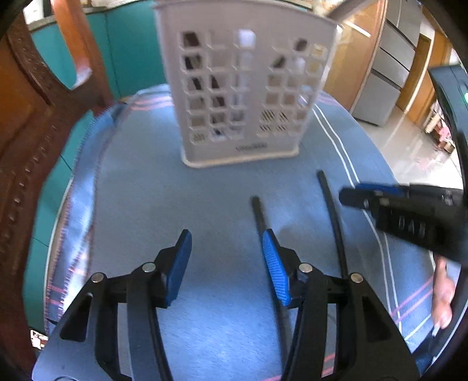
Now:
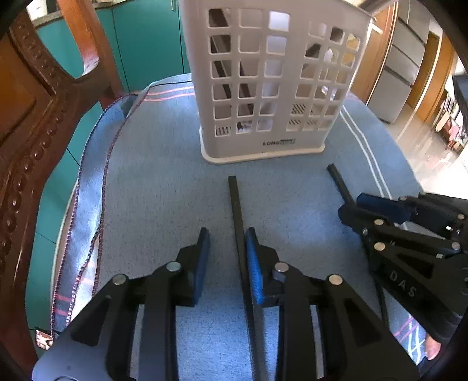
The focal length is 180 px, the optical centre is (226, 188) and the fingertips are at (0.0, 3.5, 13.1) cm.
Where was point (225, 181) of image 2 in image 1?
[204, 183]
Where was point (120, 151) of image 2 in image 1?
[110, 156]
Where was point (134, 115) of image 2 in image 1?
[122, 122]
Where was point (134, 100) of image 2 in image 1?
[123, 108]
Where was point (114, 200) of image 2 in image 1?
[104, 200]
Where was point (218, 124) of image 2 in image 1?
[194, 132]
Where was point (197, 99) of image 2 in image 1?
[174, 111]
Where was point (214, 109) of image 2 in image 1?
[190, 118]
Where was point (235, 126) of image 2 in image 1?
[210, 134]
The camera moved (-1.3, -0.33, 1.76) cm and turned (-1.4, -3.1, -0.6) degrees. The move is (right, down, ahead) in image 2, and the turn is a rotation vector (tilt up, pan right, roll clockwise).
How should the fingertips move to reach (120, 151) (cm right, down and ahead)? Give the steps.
Match in image 1: (110, 156)
Lens distortion: too large to triangulate
Depth: about 15.8 cm
Right of the camera: about -10.7 cm
Down from the camera: about -3.8 cm
Offset = (right, down, depth) - fingertips = (-10.7, -3.8, 15.8) - (0.0, 3.5, 13.1) = (-10.7, -7.3, 2.7) cm
Between the fingers? no
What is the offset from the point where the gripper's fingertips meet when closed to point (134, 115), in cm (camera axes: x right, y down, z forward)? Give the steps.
Match in image 1: (122, 122)
Lens distortion: too large to triangulate
Depth: about 19.0 cm
Right of the camera: about -11.5 cm
Down from the camera: about -9.2 cm
Offset = (right, down, depth) - fingertips = (-11.5, -9.2, 19.0) - (0.0, 3.5, 13.1) = (-11.5, -12.7, 5.9) cm
Between the fingers? no
